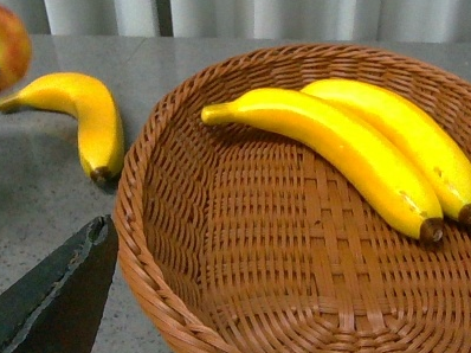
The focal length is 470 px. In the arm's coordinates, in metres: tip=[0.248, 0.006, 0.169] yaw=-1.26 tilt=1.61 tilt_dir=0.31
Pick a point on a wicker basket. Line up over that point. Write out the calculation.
Wicker basket: pixel (269, 276)
Where the gripper would land: below the image
Error right in the image ≈ -0.003 m
Error up in the image ≈ 0.120 m
Image right, in the arm's axes = (cos(yaw), sin(yaw)) = (cos(-1.26), sin(-1.26)) = (0.306, -0.952)
Image up, in the arm's axes = (-sin(yaw), cos(yaw)) = (0.952, 0.306)
Move = error right × image right + error up × image up = -0.003 × (0.306, -0.952) + 0.120 × (0.952, 0.306) = (0.113, 0.040) m
New position = tip + move = (0.248, 0.006) + (0.113, 0.040) = (0.361, 0.046) m
Length of the move = √(0.113² + 0.040²) = 0.120 m
Lined up already (within 0.02 m)? 0.120 ≥ 0.02, so no
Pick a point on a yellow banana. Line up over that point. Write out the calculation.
Yellow banana: pixel (389, 113)
Where the gripper would land: below the image
Error right in the image ≈ 0.094 m
Error up in the image ≈ 0.246 m
Image right, in the arm's axes = (cos(yaw), sin(yaw)) = (cos(-1.26), sin(-1.26)) = (0.306, -0.952)
Image up, in the arm's axes = (-sin(yaw), cos(yaw)) = (0.952, 0.306)
Move = error right × image right + error up × image up = 0.094 × (0.306, -0.952) + 0.246 × (0.952, 0.306) = (0.263, -0.014) m
New position = tip + move = (0.248, 0.006) + (0.263, -0.014) = (0.511, -0.008) m
Length of the move = √(0.263² + (-0.014)²) = 0.263 m
Lined up already (within 0.02 m)? 0.263 ≥ 0.02, so no
